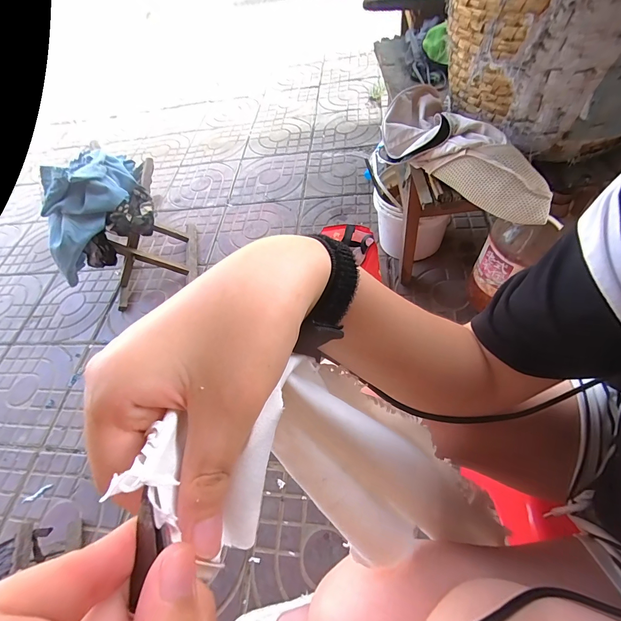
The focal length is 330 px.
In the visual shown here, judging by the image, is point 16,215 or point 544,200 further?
point 16,215

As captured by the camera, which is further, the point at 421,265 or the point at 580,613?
the point at 421,265

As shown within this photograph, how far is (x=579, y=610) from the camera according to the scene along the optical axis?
7.73 inches

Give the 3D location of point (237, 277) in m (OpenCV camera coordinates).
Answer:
(-0.029, -0.013, 0.130)

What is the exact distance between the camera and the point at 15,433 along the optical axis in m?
0.895

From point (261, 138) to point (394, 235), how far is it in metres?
1.122

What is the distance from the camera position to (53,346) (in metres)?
1.035

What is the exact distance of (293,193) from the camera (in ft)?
4.489

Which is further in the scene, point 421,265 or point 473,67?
point 421,265

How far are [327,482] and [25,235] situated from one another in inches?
66.29

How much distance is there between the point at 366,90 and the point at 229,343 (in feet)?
9.267

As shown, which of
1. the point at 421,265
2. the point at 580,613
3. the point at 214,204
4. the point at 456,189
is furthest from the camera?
the point at 214,204

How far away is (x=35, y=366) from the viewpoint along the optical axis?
100.2 cm

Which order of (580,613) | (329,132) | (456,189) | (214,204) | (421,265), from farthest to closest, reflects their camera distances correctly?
1. (329,132)
2. (214,204)
3. (421,265)
4. (456,189)
5. (580,613)

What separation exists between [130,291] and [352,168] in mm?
1041

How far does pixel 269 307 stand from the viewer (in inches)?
5.02

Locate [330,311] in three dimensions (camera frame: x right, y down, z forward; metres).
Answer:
(0.010, 0.000, 0.163)

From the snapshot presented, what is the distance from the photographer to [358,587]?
262 millimetres

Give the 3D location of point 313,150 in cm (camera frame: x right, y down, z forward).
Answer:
(1.4, -78.5, 162.1)

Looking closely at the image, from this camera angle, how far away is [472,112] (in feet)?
1.779

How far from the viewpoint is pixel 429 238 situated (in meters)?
0.930

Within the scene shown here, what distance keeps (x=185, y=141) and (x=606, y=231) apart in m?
1.908

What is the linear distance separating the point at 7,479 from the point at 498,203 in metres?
1.242
